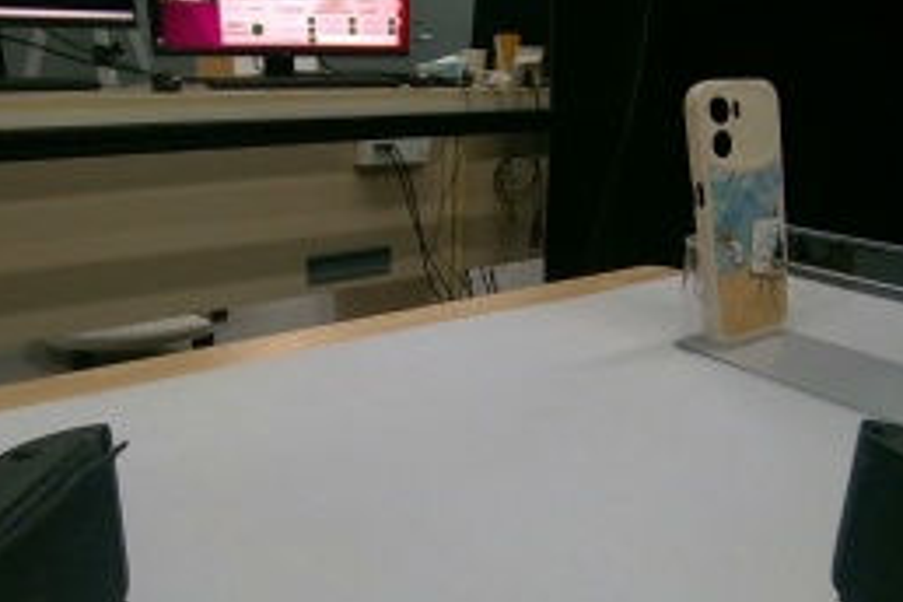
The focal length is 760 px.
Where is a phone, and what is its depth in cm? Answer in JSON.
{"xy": [733, 110], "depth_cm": 50.7}
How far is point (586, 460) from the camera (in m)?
0.369
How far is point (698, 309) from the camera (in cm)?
50.5
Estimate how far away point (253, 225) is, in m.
1.560
